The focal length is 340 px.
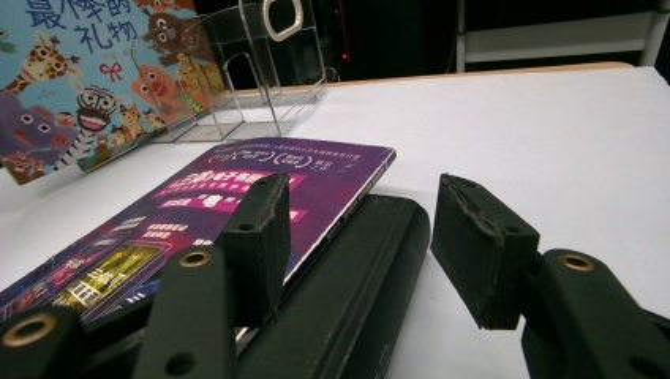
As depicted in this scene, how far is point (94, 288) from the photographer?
0.17 metres

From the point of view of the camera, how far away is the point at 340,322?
0.13 metres

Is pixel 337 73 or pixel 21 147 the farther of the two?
pixel 337 73

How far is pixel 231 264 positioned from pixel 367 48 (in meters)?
2.03

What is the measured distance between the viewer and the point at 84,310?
0.15 metres

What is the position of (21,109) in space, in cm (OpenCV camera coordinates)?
(-31.8, -8.2, 34.7)

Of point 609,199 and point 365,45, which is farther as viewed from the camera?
point 365,45

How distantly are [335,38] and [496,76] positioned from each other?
1.78 metres

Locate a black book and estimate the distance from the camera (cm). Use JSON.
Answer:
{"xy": [356, 277], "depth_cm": 14.9}

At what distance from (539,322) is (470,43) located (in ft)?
6.17

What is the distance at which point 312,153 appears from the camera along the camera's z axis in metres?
0.23

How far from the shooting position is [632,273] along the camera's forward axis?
0.17 meters

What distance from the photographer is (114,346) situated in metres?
0.06

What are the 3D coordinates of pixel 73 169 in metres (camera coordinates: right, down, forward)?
(-0.332, -0.026, 0.434)

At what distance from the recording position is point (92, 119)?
394 mm

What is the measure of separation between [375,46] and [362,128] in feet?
5.53

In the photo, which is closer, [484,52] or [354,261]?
[354,261]

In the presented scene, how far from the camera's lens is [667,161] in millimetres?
225
